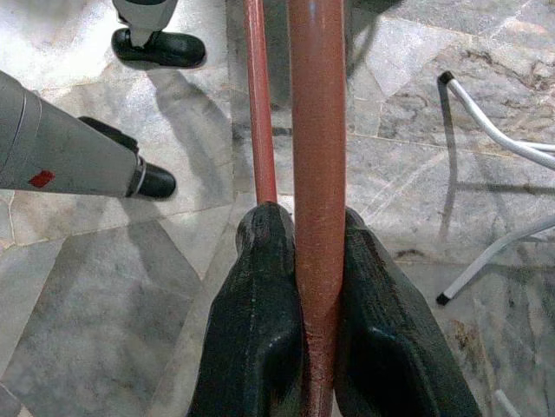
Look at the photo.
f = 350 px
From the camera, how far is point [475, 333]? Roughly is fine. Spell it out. ninety centimetres
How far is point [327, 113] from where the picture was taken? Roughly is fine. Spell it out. seven centimetres
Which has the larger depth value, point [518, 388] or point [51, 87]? point [518, 388]
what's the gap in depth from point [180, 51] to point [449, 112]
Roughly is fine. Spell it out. fourteen centimetres
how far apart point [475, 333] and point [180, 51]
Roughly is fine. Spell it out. ninety-eight centimetres
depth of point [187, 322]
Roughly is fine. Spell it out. seventy-eight centimetres
